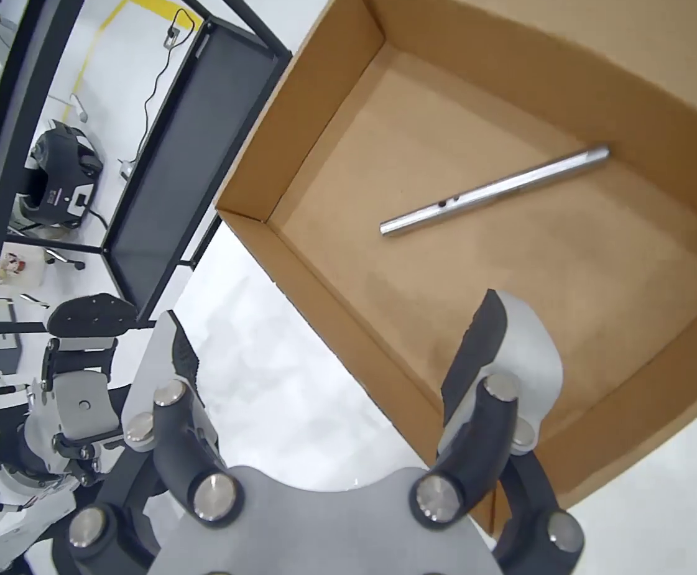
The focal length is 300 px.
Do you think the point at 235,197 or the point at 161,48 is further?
the point at 161,48

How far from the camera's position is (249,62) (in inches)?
23.28

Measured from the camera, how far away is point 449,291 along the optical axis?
0.232 metres

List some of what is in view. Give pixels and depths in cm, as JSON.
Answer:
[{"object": "shiny metal rod", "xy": [494, 189], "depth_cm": 20.5}]

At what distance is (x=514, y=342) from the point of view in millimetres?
83

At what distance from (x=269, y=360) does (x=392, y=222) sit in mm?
193

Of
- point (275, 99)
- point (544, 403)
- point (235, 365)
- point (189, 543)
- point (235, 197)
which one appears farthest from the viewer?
point (235, 365)

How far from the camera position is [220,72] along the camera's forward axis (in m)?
0.605

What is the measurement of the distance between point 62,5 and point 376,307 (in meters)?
0.514

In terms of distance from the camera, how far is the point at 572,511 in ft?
0.634

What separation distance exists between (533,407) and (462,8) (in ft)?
0.709

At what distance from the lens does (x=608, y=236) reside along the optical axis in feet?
0.602

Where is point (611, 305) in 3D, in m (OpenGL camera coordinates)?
(0.165, -0.012, -0.183)

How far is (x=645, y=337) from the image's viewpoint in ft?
0.573

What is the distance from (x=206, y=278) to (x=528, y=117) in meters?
0.363

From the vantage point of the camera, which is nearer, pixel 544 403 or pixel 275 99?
pixel 544 403

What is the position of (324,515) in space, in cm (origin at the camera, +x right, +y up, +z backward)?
(-0.5, -4.5, -5.9)

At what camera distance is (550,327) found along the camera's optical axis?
200 mm
